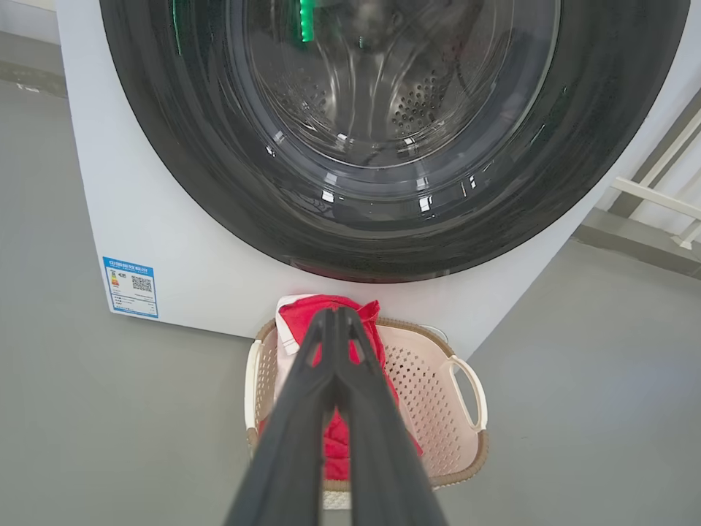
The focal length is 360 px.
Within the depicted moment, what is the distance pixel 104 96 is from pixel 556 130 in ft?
1.365

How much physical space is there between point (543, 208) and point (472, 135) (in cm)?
10.5

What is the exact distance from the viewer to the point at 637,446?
0.649 metres

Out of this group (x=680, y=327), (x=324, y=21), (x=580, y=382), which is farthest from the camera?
(x=680, y=327)

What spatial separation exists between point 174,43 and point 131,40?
32 millimetres

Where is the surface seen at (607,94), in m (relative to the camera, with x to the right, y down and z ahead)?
(0.219, -0.143, 0.296)

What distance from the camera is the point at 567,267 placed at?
112.3 centimetres

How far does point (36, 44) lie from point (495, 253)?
1.328m

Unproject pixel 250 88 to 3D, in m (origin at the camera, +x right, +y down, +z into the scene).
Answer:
(-0.097, -0.168, 0.336)

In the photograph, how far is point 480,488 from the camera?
19.87 inches

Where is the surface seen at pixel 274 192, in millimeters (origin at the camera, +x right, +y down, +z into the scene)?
(-77, -72, 361)

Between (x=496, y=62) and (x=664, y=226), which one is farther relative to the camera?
(x=664, y=226)

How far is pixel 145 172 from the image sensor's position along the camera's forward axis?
369 mm

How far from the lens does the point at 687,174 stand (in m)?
1.228

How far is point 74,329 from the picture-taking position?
506 millimetres

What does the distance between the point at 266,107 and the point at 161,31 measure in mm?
109

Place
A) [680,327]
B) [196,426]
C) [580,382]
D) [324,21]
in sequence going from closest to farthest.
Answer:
[324,21]
[196,426]
[580,382]
[680,327]

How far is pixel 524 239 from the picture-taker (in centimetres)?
38.9

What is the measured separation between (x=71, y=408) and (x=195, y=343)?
0.169 m

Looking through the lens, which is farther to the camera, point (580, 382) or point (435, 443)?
point (580, 382)

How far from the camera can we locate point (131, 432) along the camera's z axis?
43.3cm

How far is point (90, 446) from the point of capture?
40.7 cm

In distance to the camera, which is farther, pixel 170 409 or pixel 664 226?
pixel 664 226
